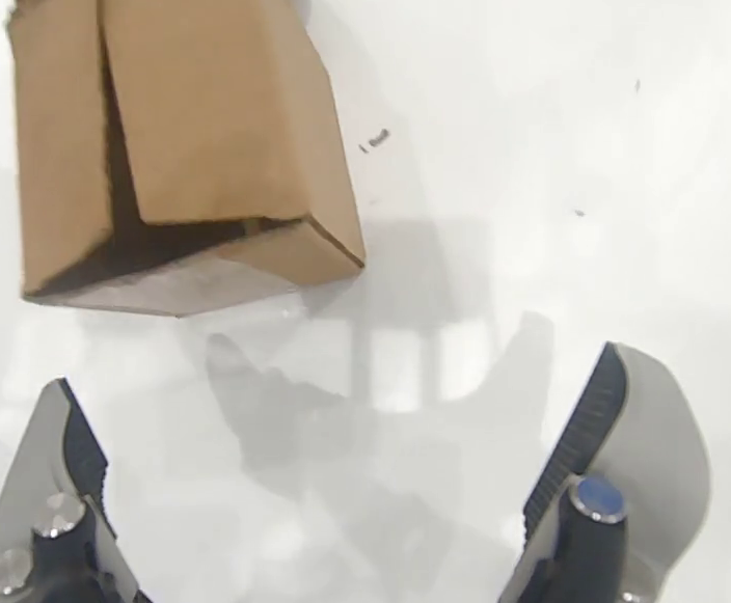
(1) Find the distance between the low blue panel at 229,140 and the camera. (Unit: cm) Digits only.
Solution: Not in frame
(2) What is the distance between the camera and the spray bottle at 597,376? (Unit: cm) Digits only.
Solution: Not in the image
